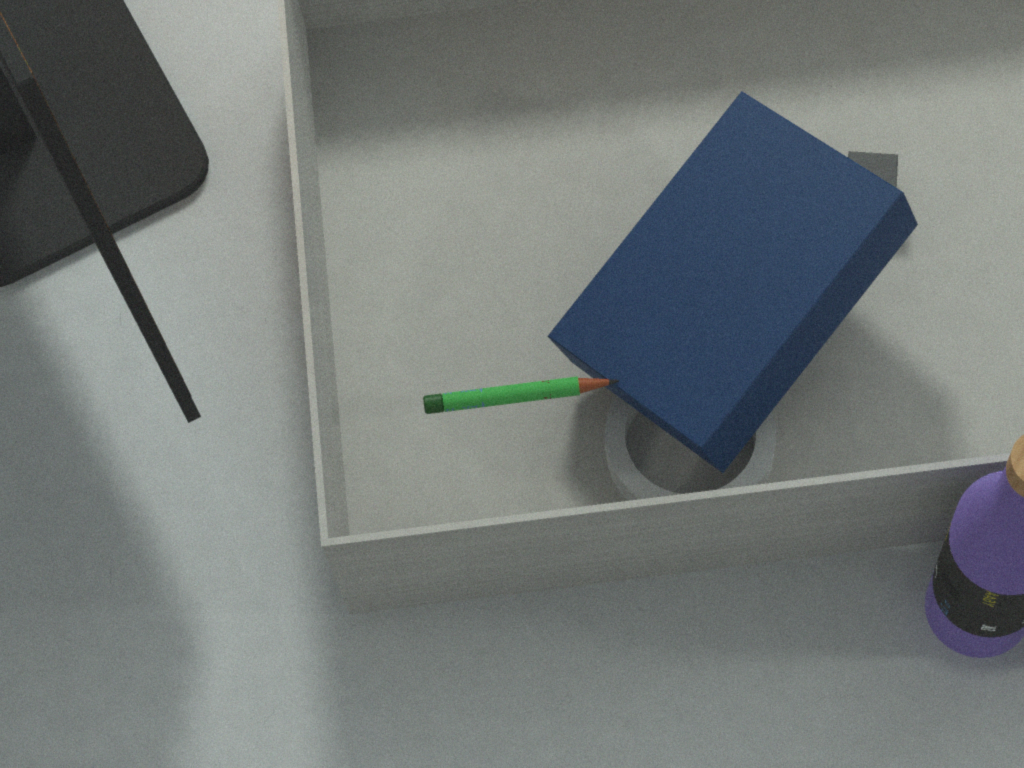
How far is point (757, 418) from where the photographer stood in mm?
1248

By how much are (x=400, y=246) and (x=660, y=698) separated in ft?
1.070

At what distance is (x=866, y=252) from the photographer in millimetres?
1230

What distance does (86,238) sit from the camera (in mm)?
1375

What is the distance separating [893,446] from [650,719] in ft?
0.711

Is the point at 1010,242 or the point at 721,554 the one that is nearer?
the point at 721,554

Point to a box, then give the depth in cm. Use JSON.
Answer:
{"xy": [734, 279], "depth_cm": 123.9}

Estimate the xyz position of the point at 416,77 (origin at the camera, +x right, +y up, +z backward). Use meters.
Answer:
(-0.061, 0.196, -1.414)

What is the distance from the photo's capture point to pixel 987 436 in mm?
1294

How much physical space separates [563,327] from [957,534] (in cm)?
26.4

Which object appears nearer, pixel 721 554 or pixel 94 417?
pixel 721 554

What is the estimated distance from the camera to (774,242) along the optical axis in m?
1.238

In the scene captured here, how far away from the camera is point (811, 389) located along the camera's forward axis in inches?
51.68

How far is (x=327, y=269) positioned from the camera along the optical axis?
136.3 centimetres

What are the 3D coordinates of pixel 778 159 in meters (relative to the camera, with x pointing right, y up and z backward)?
(0.151, 0.127, -1.253)

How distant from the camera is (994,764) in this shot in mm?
1221

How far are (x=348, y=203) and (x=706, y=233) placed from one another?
0.249 metres

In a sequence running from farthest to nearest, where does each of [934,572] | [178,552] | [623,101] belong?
[623,101]
[178,552]
[934,572]
